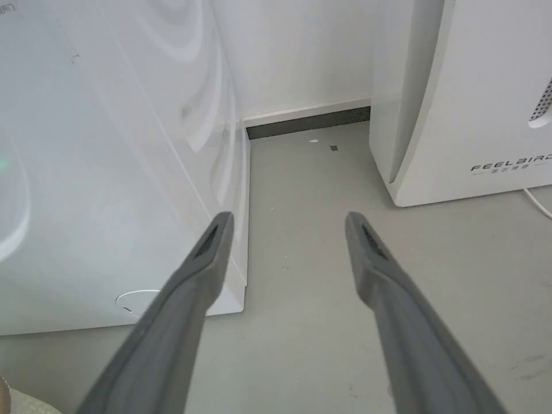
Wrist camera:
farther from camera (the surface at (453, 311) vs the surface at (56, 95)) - the surface at (453, 311)
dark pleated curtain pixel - no dark pleated curtain visible
